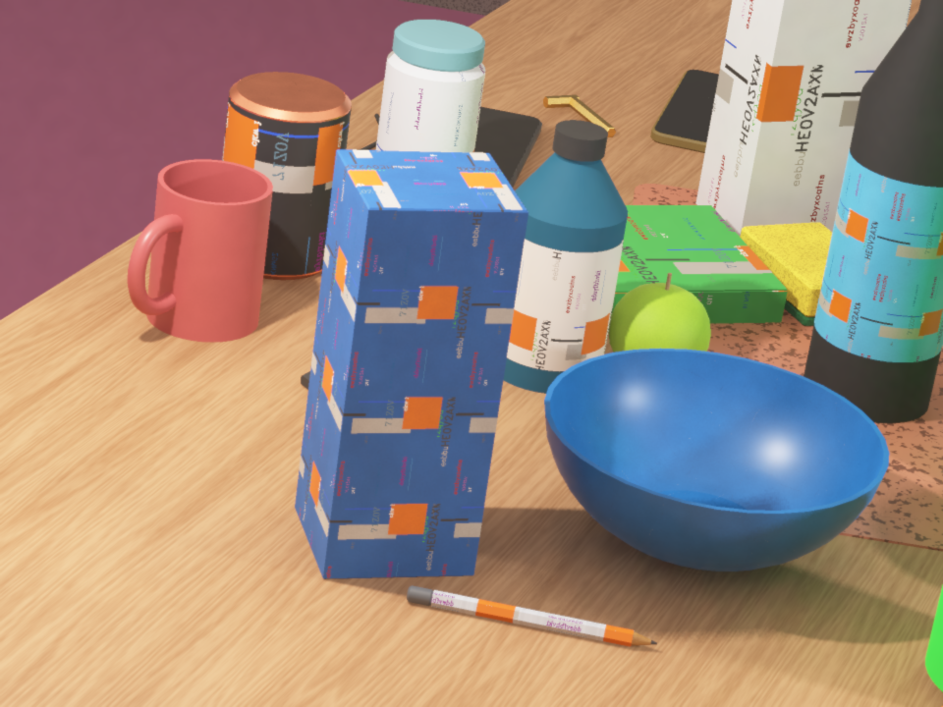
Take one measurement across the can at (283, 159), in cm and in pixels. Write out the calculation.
Real size ≈ 12.7 cm
Endpoints: (270, 279), (293, 73)
Size in the image = √((293 − 270)² + (279 − 73)²) = 207 px
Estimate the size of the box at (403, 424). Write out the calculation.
Real size ≈ 21.3 cm
Endpoints: (386, 577), (435, 153)
Size in the image = √((435 − 386)² + (577 − 153)²) = 427 px
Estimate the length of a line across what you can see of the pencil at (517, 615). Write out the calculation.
Real size ≈ 12.4 cm
Endpoints: (408, 593), (656, 643)
Size in the image = √((656 − 408)² + (643 − 593)²) = 253 px
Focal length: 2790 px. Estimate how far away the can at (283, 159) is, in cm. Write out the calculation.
Distance from the camera = focal length × real size / size in the image = 2790 × 12.7 / 207 = 171.2 cm
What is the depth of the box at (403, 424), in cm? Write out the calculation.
Distance from the camera = focal length × real size / size in the image = 2790 × 21.3 / 427 = 139.2 cm
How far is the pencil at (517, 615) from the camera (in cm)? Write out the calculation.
Distance from the camera = focal length × real size / size in the image = 2790 × 12.4 / 253 = 136.7 cm
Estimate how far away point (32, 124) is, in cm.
353.6
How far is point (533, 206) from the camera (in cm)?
156.8
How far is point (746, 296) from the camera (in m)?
1.718
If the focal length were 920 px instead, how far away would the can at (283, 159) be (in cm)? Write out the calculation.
Distance from the camera = focal length × real size / size in the image = 920 × 12.7 / 207 = 56.4 cm
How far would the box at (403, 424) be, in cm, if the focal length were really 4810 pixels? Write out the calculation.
Distance from the camera = focal length × real size / size in the image = 4810 × 21.3 / 427 = 239.9 cm
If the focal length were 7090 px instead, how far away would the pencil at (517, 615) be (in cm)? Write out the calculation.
Distance from the camera = focal length × real size / size in the image = 7090 × 12.4 / 253 = 347.5 cm
